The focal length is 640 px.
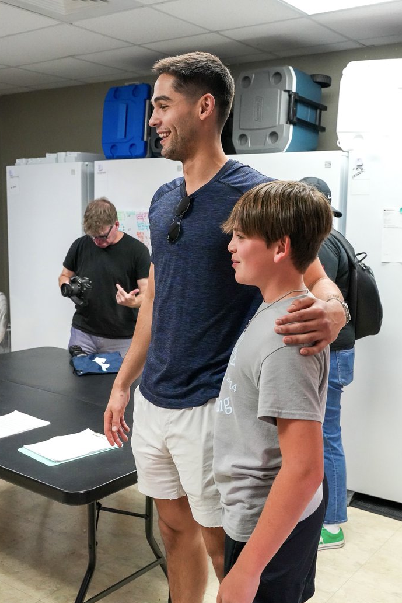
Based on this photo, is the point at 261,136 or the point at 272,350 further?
the point at 261,136

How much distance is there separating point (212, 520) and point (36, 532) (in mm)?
1622

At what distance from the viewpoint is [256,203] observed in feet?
3.84

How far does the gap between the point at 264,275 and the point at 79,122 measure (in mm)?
4621

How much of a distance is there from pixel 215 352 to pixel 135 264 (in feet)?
6.77

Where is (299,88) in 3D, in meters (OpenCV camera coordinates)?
(0.57, -1.22, 3.68)

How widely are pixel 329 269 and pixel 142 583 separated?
143cm

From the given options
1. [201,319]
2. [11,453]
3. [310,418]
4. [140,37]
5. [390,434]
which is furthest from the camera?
[140,37]

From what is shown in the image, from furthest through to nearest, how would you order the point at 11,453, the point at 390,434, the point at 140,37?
the point at 140,37 → the point at 390,434 → the point at 11,453

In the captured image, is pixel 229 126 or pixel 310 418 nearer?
pixel 310 418

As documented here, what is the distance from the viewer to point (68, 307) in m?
4.58

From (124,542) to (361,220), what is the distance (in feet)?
6.20

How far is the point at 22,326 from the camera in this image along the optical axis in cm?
489

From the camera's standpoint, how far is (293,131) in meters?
3.65

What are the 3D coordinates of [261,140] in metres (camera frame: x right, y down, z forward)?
(0.35, -0.93, 3.69)

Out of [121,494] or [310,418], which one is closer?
[310,418]

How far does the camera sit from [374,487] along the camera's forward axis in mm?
3223

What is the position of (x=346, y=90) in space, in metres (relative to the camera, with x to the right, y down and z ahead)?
(0.75, -1.08, 3.27)

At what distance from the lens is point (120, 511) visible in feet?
8.52

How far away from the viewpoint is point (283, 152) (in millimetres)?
3601

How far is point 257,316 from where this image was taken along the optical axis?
1231 mm

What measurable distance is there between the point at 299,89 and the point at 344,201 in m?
0.80

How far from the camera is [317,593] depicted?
240cm
